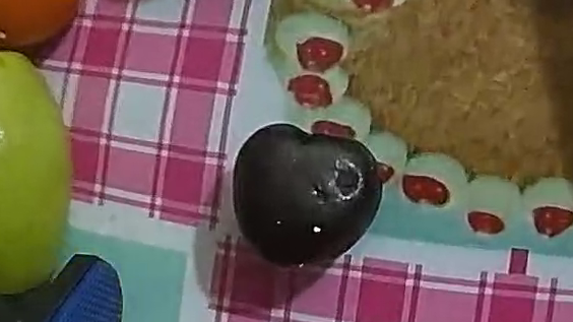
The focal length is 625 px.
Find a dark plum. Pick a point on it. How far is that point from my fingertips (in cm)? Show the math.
Where the fingertips would meet: pixel (385, 255), depth ≈ 12.9 cm
Dark plum: pixel (306, 191), depth ≈ 10.5 cm
Forward = object depth - fingertip depth = 10.5 - 12.9 = -2.4 cm
Right of the fingertips ≈ -1.4 cm
Down from the fingertips ≈ -1.8 cm
Straight-line distance = √(forward² + right² + down²) = √((-2.4)² + (-1.4)² + (-1.8)²) = 3.3 cm
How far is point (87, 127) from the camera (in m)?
0.130
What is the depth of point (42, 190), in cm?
10.6
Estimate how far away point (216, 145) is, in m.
0.127
